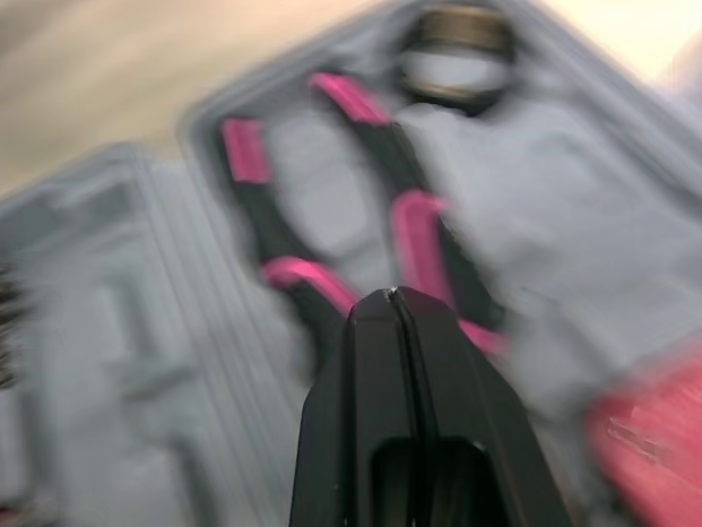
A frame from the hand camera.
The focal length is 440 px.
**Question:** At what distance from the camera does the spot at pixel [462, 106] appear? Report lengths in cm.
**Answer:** 13.9 cm.

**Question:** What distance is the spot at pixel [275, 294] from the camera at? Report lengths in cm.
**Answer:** 12.4 cm.

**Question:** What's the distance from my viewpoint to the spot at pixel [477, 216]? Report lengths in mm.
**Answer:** 126 mm.

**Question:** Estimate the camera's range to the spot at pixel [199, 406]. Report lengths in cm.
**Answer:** 11.4 cm.

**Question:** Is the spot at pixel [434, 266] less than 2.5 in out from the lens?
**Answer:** No.

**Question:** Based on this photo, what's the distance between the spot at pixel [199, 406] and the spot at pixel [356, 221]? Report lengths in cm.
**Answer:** 6.8 cm.

